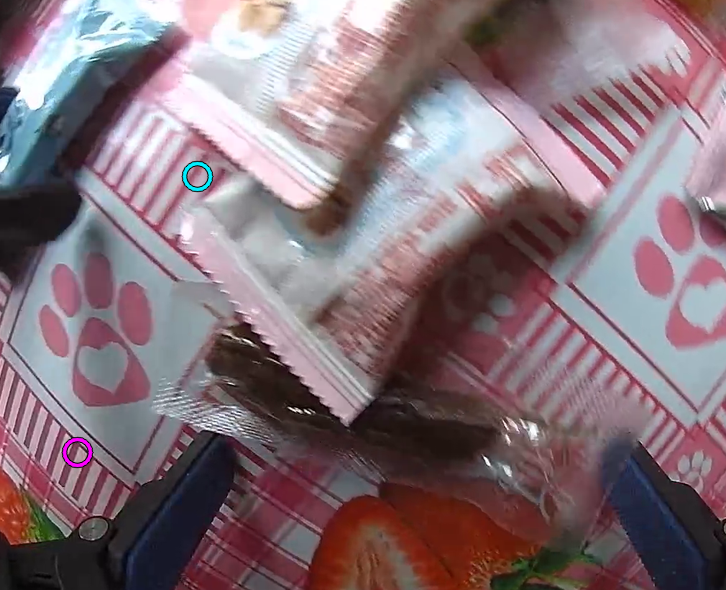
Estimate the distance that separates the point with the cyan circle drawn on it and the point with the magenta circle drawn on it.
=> 134 mm
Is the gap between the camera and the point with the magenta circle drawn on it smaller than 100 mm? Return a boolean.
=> false
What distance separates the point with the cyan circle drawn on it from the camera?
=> 143 mm
